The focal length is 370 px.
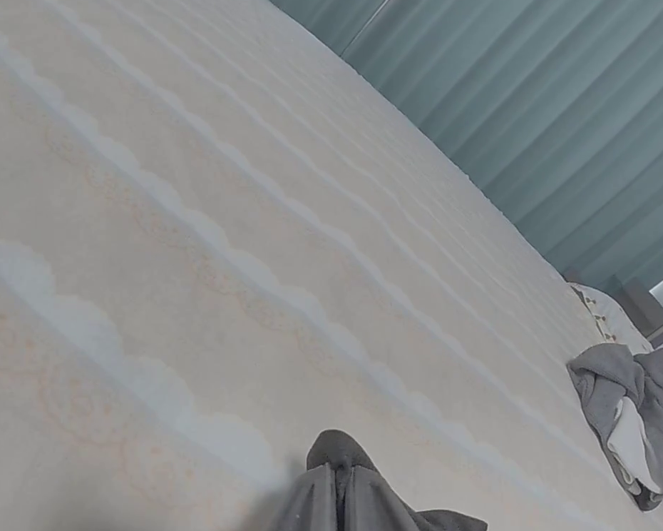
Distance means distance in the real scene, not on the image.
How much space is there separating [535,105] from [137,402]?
5.144ft

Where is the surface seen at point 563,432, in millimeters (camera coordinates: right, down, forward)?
(212, 151, 282)

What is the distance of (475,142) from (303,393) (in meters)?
1.48

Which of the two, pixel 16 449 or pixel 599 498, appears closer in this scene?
pixel 16 449

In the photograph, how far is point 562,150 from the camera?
50.66 inches

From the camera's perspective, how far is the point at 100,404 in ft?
0.28

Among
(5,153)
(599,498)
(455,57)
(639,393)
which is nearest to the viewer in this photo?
(5,153)

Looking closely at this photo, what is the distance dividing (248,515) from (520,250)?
0.89 metres

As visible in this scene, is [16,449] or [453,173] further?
[453,173]

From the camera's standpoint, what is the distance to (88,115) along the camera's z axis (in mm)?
156

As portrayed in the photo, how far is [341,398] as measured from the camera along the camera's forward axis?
147 millimetres

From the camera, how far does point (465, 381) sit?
22.5 centimetres

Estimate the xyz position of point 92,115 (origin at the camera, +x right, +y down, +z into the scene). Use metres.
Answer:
(-0.118, -0.075, 0.158)

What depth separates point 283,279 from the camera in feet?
0.57

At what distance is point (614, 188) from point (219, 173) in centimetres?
165.4

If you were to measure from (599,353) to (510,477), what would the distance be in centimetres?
36.1

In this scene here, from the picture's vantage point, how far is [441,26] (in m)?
1.23

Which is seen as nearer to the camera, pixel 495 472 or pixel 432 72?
pixel 495 472

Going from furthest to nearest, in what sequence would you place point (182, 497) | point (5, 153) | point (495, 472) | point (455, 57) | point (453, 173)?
point (455, 57)
point (453, 173)
point (495, 472)
point (5, 153)
point (182, 497)

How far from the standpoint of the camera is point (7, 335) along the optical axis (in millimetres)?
80

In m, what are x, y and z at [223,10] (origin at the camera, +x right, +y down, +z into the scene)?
(-0.173, -0.410, 0.517)

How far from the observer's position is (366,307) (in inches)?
8.08

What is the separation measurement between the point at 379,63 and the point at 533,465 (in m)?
1.47
